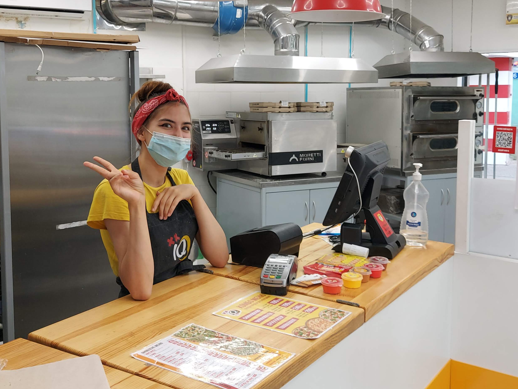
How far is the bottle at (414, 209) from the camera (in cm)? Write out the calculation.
Edges: (415, 162), (413, 246)
True size ~ 31.5 cm
Size in the image = sqrt((415 - 413)**2 + (246 - 162)**2) = 84 px
Focal length ~ 600 px
Distance from the camera = focal length * true size / size in the image = 600 * 31.5 / 84 = 225.0 cm
